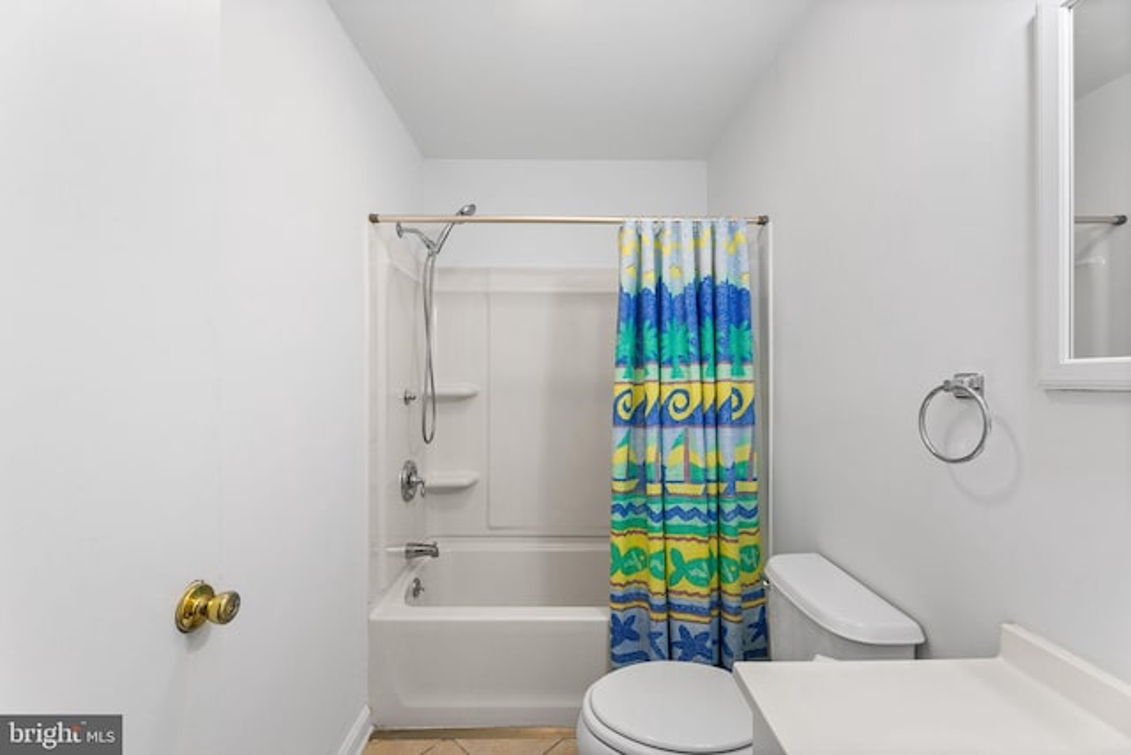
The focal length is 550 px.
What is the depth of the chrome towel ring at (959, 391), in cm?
102.0
